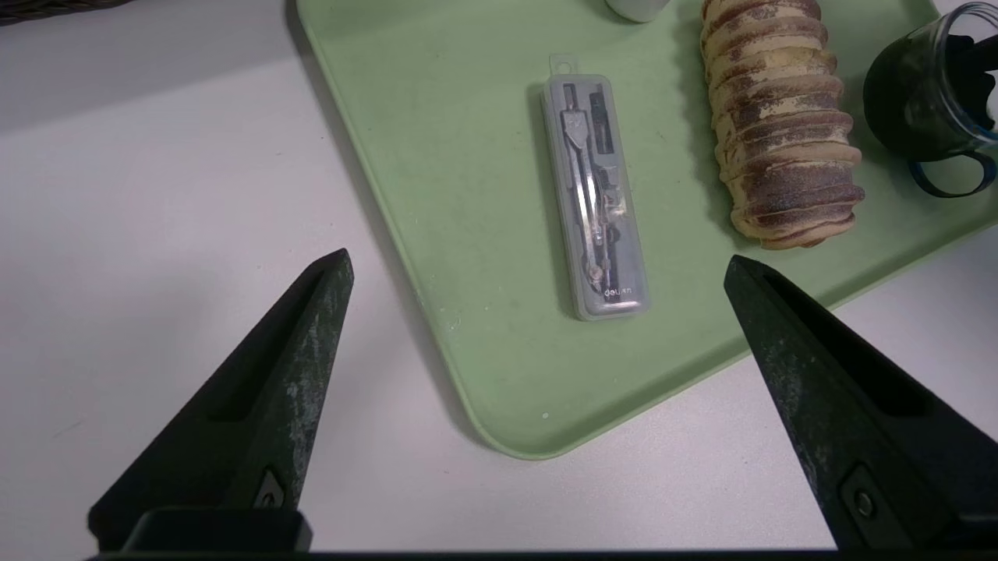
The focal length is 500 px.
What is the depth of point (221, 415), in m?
0.07
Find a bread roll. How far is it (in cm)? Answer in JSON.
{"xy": [784, 153], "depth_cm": 24.3}
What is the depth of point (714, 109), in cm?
27.1
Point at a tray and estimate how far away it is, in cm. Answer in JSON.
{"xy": [434, 63], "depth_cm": 25.4}
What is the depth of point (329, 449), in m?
0.21
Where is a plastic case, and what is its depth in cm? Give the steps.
Position in the image: (580, 114)
Endpoints: (556, 190), (627, 179)
Size in the image = sqrt((627 - 556)^2 + (190 - 179)^2) = 72 px
Real size: about 3.7 cm
Depth = focal length * real size / size in the image = 500 * 3.7 / 72 = 25.7 cm
